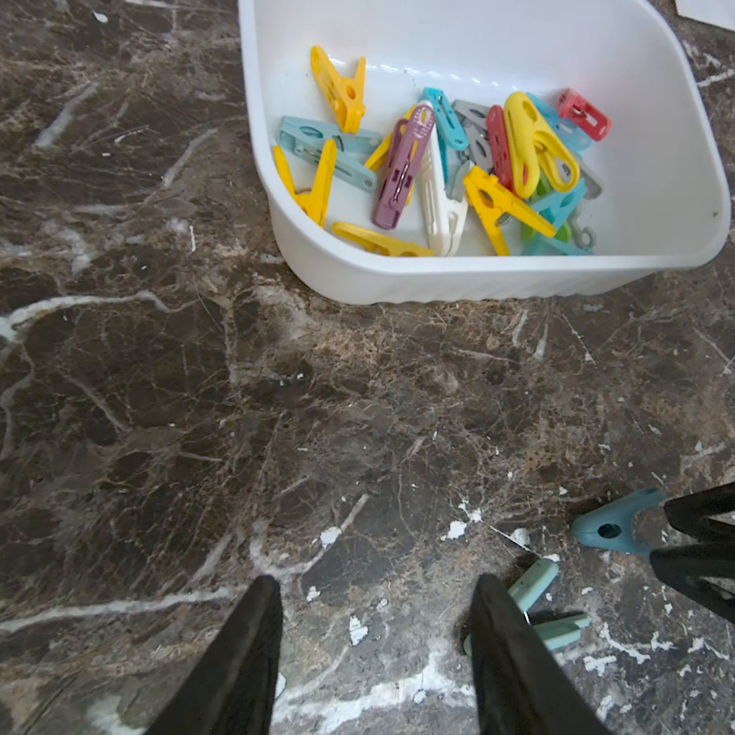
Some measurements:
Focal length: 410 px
### Would pushing the red clothespin seen at (573, 108) toward the gripper mean moving it rightward in the camera's view? Answer in JSON.
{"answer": "no"}

### Would turning the camera left swing it away from or toward the yellow clothespin seen at (492, 200)? Answer in JSON.
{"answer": "away from"}

### Shifting the gripper to the camera's right: is that moving closer to the red clothespin seen at (573, 108)? Answer in JSON.
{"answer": "yes"}

